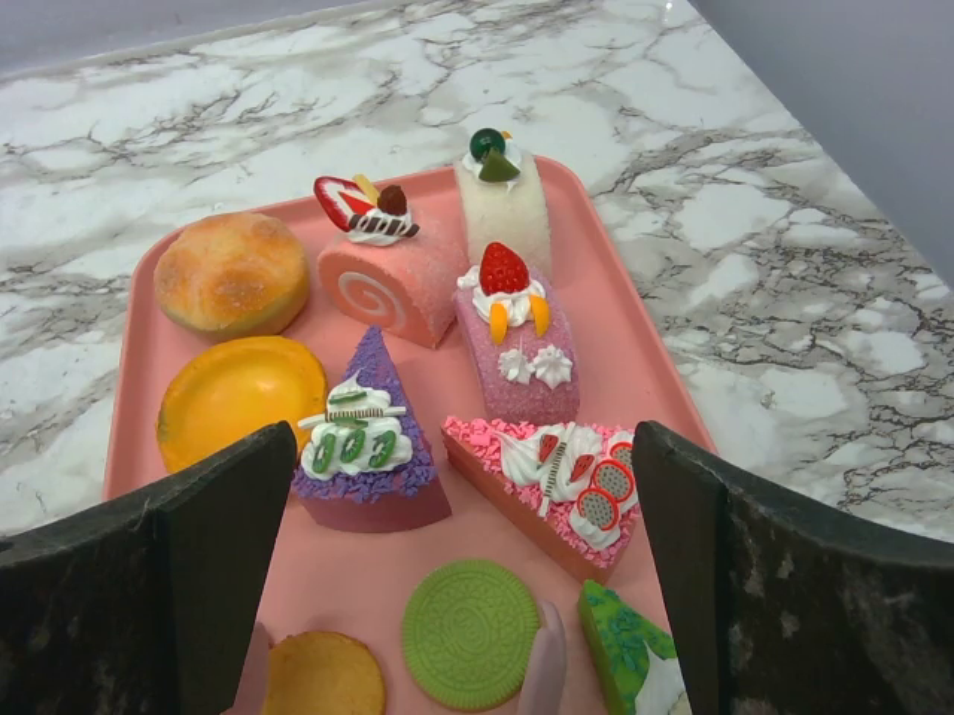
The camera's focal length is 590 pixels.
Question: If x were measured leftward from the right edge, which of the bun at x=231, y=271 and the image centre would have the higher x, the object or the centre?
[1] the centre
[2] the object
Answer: 2

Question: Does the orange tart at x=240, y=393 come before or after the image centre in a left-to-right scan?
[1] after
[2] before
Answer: 2

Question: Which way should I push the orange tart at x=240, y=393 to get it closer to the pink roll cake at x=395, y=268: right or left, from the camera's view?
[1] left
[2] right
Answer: 2

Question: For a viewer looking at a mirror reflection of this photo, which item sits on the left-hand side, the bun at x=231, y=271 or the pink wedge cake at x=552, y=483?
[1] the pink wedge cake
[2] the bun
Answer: 1

